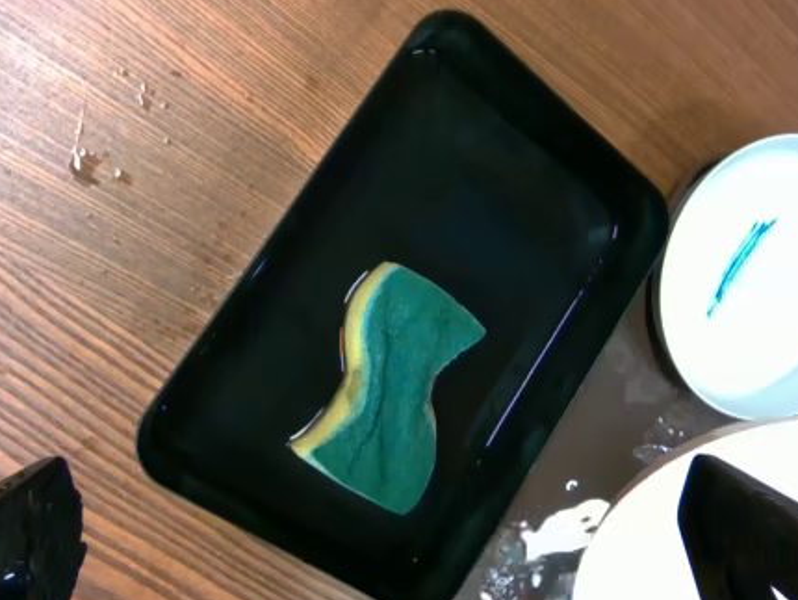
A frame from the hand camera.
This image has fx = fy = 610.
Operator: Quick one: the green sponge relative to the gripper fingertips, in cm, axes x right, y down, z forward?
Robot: (-0.6, 5.8, 23.2)
